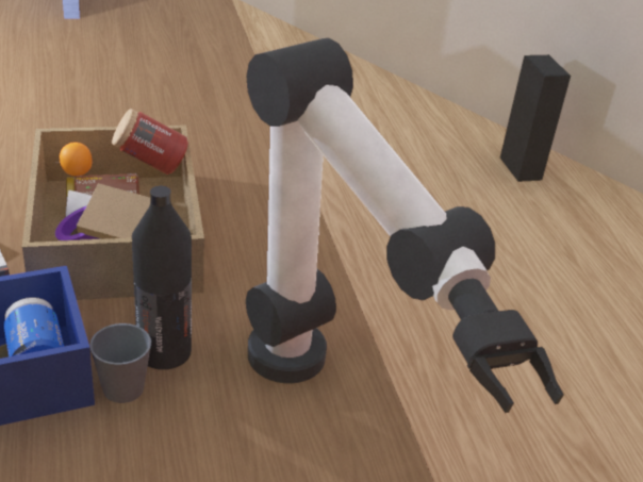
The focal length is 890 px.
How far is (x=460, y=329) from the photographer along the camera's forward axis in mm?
1069

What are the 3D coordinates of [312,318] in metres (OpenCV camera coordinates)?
(-0.014, 0.120, 1.362)

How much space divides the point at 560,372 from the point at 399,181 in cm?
170.3

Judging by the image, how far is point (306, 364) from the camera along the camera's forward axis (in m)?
1.397

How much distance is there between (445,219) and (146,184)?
33.86 inches

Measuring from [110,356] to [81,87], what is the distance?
3.348 ft

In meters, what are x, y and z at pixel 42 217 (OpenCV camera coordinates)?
(-0.536, -0.045, 1.680)

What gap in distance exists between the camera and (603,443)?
8.053ft

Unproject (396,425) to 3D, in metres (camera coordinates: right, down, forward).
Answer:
(0.115, 0.282, 1.357)

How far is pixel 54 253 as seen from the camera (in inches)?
57.50

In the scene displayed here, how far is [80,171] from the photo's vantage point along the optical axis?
1.694 metres

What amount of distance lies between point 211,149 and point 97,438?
86.2cm

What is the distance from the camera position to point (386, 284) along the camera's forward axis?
2.944 m

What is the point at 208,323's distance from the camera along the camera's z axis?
4.941ft

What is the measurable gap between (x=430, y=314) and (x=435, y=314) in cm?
1.7

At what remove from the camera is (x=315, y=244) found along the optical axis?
130.9 cm

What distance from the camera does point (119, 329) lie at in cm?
134.8
